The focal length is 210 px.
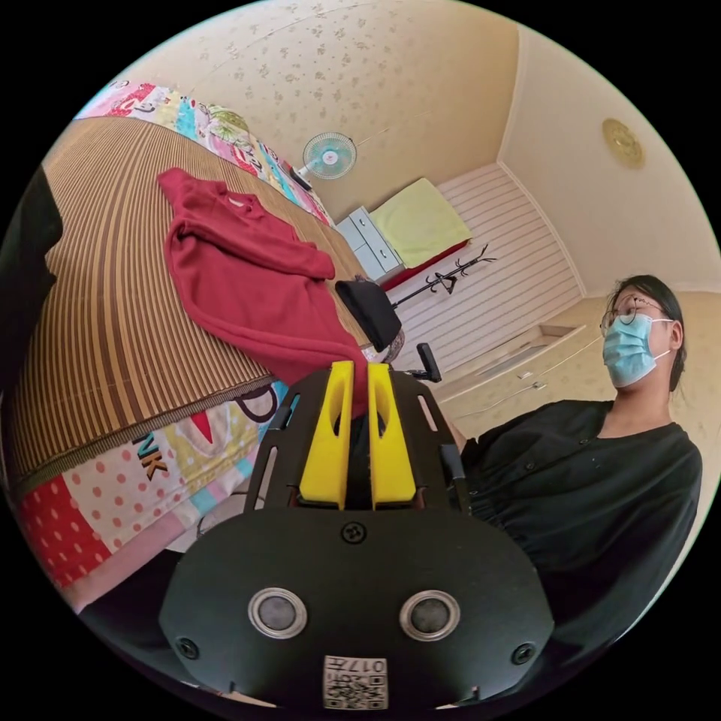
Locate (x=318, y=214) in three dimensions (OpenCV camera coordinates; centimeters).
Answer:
(-36.6, -125.6, 144.4)

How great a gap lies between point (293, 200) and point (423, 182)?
259.7 cm

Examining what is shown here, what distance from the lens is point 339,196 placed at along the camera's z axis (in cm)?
233.3

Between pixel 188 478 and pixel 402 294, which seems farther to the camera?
pixel 402 294

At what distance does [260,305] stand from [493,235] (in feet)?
12.656

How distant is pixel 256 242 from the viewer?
0.539m

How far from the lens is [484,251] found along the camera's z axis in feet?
9.170

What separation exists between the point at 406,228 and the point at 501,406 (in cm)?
273.9

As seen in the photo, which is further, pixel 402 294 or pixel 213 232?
pixel 402 294

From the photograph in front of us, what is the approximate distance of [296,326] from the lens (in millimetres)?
561

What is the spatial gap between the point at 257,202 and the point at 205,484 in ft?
3.188

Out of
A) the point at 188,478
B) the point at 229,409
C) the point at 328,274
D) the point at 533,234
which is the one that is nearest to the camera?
the point at 188,478

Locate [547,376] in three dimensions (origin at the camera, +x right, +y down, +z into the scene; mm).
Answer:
(1685, 78, 1485)

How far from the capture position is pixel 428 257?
2812mm

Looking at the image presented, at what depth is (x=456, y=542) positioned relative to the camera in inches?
1.76

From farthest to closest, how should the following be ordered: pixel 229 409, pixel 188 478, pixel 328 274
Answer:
pixel 328 274 → pixel 229 409 → pixel 188 478

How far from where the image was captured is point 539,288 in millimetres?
2641

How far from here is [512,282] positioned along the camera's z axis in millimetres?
2792

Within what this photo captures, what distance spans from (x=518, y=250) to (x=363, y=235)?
101.35 inches

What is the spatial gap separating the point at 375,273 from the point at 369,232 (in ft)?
2.087

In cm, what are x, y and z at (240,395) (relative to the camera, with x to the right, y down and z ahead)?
(-21.6, 4.8, 33.7)

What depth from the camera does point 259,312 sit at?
0.463 m

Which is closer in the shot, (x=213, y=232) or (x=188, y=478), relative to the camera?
(x=188, y=478)
